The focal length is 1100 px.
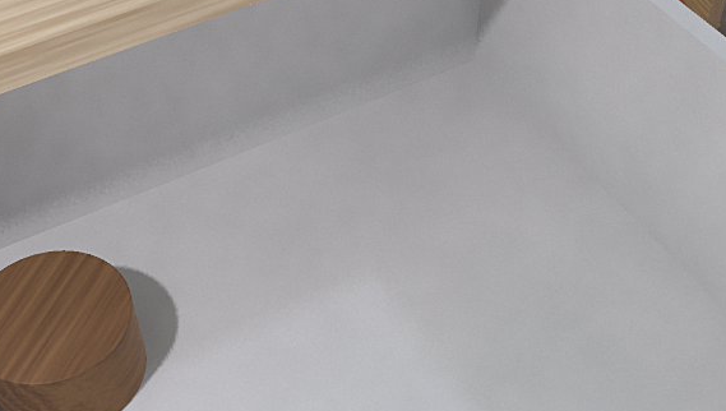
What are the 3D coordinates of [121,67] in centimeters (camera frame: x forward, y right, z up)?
(39.1, -8.7, 5.0)

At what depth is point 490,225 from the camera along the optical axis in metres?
0.43

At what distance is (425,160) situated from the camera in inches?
17.70

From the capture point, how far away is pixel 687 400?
372mm

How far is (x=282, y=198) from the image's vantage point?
1.428ft

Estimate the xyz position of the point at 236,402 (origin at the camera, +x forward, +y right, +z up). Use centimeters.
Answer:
(37.1, -4.3, -6.7)

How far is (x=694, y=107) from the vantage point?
371mm

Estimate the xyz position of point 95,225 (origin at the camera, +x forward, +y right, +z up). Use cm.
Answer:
(42.6, -10.5, -0.8)

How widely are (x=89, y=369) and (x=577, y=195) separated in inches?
7.97

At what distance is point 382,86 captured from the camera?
471mm

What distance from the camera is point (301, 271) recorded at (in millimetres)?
410

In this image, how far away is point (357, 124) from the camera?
464 millimetres

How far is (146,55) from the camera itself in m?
0.39
